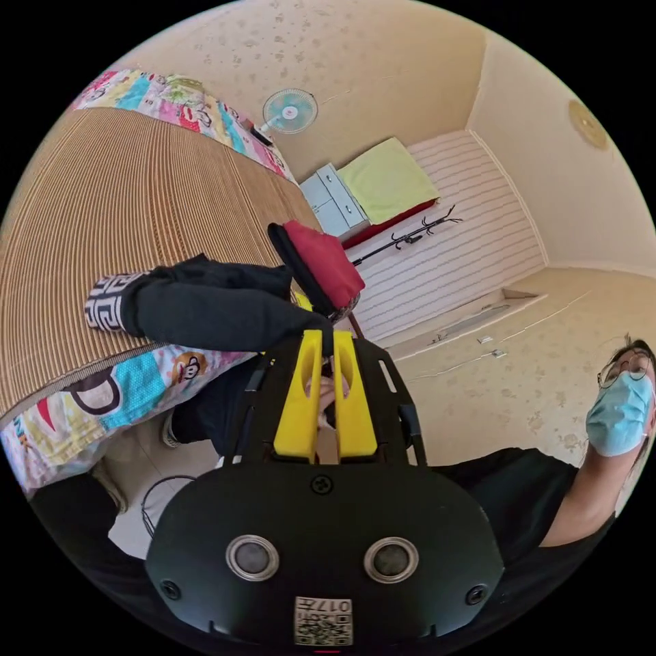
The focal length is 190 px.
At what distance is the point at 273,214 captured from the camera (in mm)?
691

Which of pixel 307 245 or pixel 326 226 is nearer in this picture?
pixel 307 245

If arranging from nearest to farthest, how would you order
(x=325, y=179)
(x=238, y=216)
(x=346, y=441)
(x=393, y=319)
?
(x=346, y=441) → (x=238, y=216) → (x=325, y=179) → (x=393, y=319)

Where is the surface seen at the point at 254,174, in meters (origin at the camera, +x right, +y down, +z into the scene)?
(-0.361, -0.752, 0.675)

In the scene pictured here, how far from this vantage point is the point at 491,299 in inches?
80.44

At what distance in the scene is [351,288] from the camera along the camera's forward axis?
0.744 m

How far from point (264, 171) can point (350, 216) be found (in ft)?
4.438

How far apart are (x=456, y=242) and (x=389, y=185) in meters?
1.104

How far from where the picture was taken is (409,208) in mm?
1848

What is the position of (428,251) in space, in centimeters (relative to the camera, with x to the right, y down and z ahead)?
(125.0, -107.4, 215.3)

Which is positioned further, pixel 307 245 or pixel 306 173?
pixel 306 173

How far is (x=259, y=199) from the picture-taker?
637 mm

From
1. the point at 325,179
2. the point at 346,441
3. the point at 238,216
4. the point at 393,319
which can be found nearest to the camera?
the point at 346,441

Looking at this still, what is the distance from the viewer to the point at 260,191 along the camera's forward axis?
0.666 meters

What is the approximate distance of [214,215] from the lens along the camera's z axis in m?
0.405

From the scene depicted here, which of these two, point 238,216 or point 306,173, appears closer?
point 238,216

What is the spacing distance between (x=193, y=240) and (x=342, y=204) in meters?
2.066

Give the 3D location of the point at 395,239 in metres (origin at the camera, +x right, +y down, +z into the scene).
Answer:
(0.803, -1.197, 2.172)

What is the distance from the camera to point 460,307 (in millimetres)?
2213

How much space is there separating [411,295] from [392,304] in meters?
0.285

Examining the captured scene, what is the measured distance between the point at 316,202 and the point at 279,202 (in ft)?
4.922

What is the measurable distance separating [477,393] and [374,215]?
2.086 m

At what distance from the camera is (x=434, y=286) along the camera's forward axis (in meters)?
2.274
